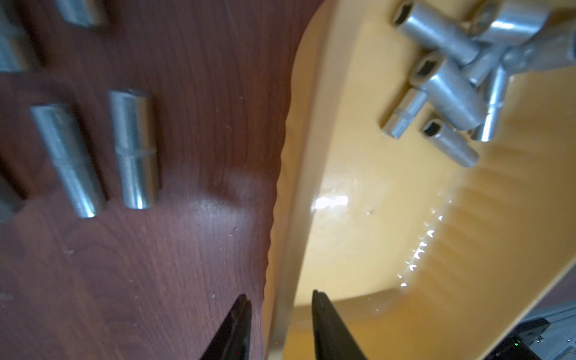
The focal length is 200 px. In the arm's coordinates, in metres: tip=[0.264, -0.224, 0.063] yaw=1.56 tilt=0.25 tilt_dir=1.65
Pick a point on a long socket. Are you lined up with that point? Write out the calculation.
Long socket: pixel (57, 124)
Where the gripper would land: (268, 236)
Error right in the picture ≈ -0.083 m
Error up in the picture ≈ 0.073 m
Picture right, in the arm's axes = (cos(yaw), sin(yaw)) = (cos(1.56), sin(1.56)) = (0.011, 1.000)
Picture up, in the arm's axes = (-sin(yaw), cos(yaw)) = (-1.000, 0.011)
Move = error right × picture right + error up × picture up = -0.083 × (0.011, 1.000) + 0.073 × (-1.000, 0.011) = (-0.074, -0.082) m
Target = tip + move = (0.264, -0.224) + (-0.074, -0.082) = (0.190, -0.306) m
Length of the move = √((-0.074)² + (-0.082)²) = 0.110 m
Lined up (within 0.02 m)? 0.110 ≥ 0.02, so no
